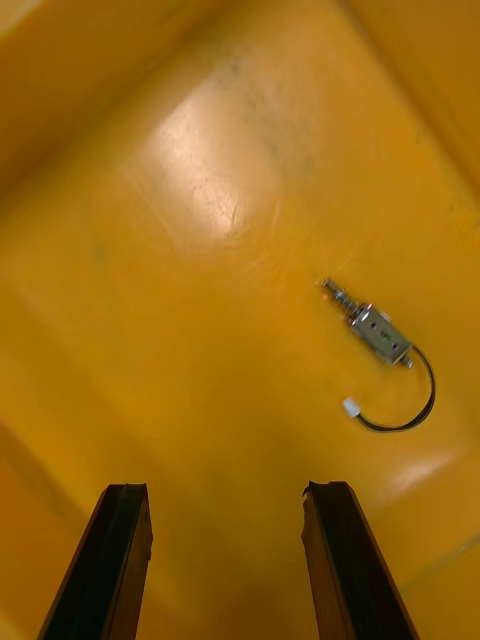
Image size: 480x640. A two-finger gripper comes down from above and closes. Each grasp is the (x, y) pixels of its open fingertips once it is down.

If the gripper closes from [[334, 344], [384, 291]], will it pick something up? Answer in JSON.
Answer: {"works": true}

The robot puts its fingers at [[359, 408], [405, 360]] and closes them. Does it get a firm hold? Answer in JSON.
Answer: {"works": false, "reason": "slips"}

